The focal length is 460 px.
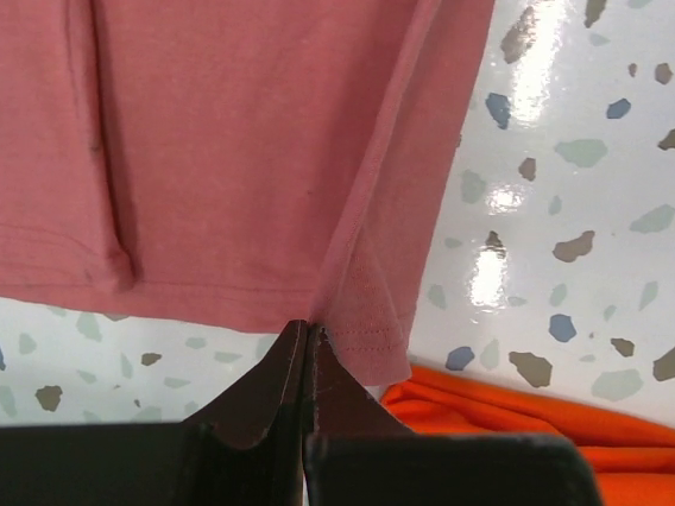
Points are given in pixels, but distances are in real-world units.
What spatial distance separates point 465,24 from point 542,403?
0.587ft

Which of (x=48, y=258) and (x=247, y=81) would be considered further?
(x=48, y=258)

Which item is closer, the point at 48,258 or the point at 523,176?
the point at 523,176

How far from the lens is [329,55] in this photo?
19.8cm

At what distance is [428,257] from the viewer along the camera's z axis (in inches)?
8.66

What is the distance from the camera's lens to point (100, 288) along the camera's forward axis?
235mm

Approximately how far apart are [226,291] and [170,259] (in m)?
0.032

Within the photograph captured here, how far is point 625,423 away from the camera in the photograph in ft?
0.753

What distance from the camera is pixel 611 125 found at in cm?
19.7

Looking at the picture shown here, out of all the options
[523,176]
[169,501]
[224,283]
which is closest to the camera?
[169,501]

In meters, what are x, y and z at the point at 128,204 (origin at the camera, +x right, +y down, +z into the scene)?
(-0.102, -0.024, 0.225)

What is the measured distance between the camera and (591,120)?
7.75 inches

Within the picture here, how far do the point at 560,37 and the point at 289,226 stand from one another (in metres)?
0.140

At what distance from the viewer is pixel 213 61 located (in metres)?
0.203

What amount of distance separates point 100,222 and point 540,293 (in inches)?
8.42

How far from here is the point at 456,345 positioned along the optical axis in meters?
0.232

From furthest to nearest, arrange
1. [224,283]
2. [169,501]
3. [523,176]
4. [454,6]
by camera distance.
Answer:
[224,283]
[523,176]
[454,6]
[169,501]

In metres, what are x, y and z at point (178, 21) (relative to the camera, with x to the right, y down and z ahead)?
(-0.069, -0.100, 0.199)

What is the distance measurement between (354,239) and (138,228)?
0.111 m

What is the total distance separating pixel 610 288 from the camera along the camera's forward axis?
0.712 feet

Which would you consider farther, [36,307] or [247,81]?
[36,307]

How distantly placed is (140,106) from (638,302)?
0.250 m

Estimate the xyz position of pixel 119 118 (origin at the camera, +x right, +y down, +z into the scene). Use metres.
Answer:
(-0.101, -0.063, 0.213)
